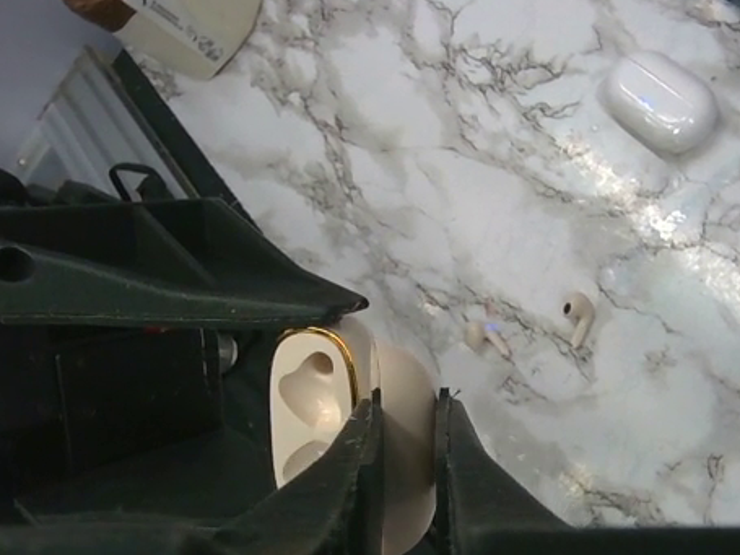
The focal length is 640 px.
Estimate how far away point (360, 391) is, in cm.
14.5
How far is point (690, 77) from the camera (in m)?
0.339
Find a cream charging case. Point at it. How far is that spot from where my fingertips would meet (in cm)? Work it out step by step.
Where the fingertips would meet: pixel (414, 412), depth ~ 14.9 cm
Cream charging case: pixel (654, 96), depth ~ 34.4 cm
Forward = object depth - fingertip depth = 34.4 - 14.9 = 19.5 cm
Right of the fingertips ~ 12.2 cm
Down from the fingertips ~ -14.4 cm
Straight-line distance = sqrt(forward**2 + right**2 + down**2) = sqrt(19.5**2 + 12.2**2 + (-14.4)**2) = 27.1 cm
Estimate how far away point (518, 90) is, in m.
0.408
